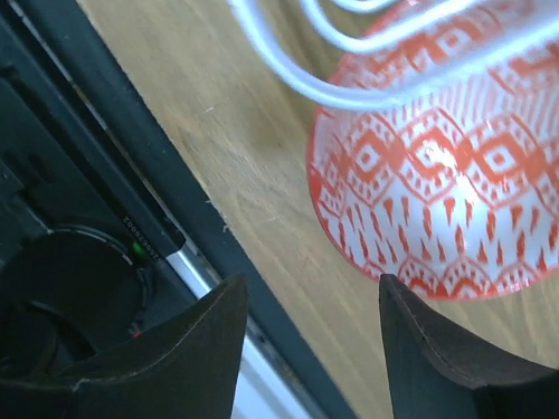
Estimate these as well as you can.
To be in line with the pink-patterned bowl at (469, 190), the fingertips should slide seven centimetres right.
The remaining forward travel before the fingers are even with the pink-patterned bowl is six centimetres.
